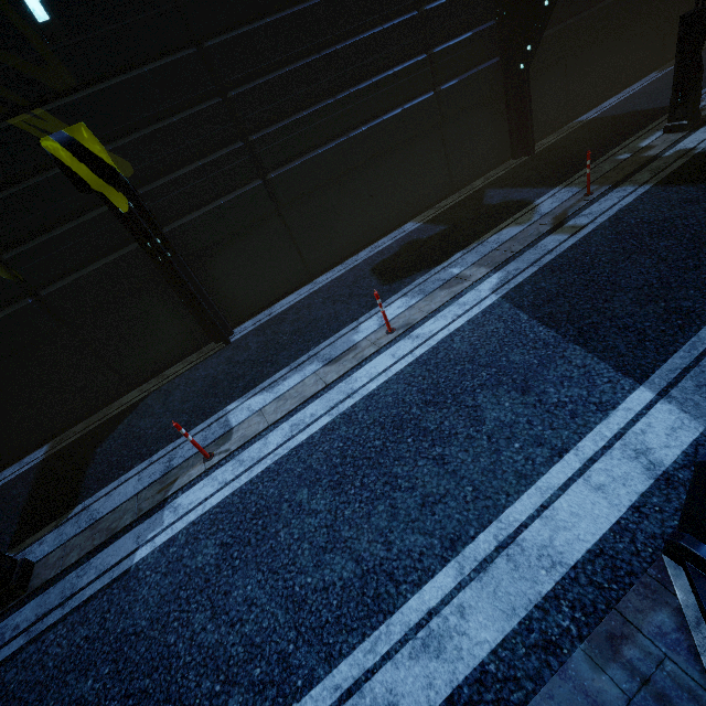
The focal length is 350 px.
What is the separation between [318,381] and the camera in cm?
673

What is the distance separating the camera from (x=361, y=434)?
5.31 m

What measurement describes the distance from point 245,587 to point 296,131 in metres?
9.87

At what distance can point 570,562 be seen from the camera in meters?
3.19

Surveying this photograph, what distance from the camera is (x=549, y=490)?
12.2 ft

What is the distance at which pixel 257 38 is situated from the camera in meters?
8.09

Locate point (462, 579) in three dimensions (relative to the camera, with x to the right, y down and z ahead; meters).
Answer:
(1.05, 2.18, 3.39)

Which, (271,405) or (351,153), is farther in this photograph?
(351,153)

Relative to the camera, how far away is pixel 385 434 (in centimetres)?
514

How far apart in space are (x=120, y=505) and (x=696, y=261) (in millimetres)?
10171

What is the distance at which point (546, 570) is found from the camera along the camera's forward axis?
320cm

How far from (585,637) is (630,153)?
38.0 feet

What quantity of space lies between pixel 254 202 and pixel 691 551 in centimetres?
1002

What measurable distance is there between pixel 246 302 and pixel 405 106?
739cm

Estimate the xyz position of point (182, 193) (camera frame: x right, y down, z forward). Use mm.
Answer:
(-4096, -3831, 8484)

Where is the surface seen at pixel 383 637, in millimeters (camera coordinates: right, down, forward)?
(282, 2637, 3277)

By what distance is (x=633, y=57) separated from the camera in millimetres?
14195

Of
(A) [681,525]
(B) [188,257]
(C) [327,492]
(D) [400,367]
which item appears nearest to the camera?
(A) [681,525]

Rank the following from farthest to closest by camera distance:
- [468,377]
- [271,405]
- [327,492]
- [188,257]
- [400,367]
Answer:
[188,257]
[271,405]
[400,367]
[468,377]
[327,492]

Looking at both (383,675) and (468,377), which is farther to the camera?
(468,377)

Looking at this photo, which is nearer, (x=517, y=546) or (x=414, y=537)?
(x=517, y=546)

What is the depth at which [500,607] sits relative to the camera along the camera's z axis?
3125mm

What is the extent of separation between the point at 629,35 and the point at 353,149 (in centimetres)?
1302
